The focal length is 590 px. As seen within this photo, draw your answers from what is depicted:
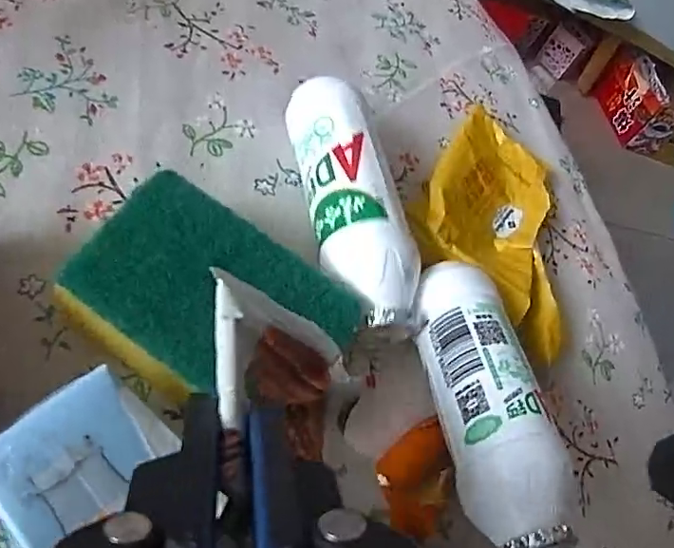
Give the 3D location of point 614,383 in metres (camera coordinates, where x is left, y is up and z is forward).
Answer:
(-0.145, -0.055, 0.273)

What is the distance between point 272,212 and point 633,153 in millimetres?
1116

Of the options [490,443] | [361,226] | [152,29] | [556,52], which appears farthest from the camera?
[556,52]

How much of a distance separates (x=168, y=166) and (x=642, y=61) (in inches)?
44.69

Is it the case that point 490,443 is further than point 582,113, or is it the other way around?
point 582,113

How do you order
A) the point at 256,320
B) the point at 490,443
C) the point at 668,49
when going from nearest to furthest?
the point at 256,320
the point at 490,443
the point at 668,49

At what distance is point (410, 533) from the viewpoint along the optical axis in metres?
0.179

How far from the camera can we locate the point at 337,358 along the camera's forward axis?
0.516ft

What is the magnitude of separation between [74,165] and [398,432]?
0.163 meters

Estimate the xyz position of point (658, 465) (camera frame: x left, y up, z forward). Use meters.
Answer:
(-0.100, -0.057, 0.151)

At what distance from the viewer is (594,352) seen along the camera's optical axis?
0.277 meters

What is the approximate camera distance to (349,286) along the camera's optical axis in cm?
20.7

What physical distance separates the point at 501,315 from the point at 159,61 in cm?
19.2

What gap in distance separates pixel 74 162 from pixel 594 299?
0.264 meters

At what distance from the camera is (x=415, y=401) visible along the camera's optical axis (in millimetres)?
222

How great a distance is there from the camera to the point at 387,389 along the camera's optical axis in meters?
0.220

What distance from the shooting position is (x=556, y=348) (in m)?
0.246

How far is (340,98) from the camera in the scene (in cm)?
23.5

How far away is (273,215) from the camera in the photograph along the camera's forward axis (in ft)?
0.787

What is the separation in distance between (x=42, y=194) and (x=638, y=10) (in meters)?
1.065

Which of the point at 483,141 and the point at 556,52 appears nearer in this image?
the point at 483,141

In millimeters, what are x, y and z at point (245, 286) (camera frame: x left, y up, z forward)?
(23, -3, 143)

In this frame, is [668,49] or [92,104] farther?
[668,49]
